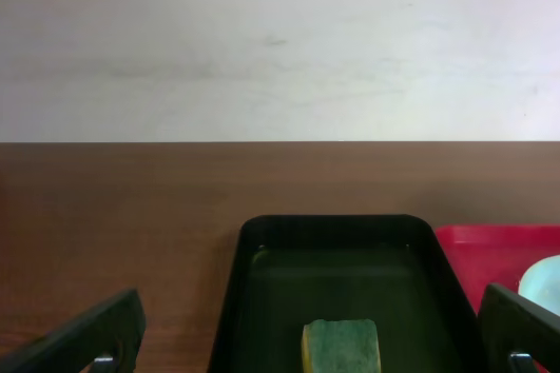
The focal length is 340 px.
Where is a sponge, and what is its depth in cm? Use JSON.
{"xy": [339, 345], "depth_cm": 23.9}
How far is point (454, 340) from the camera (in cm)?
27.4
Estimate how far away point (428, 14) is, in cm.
54.3
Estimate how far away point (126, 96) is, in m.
0.591
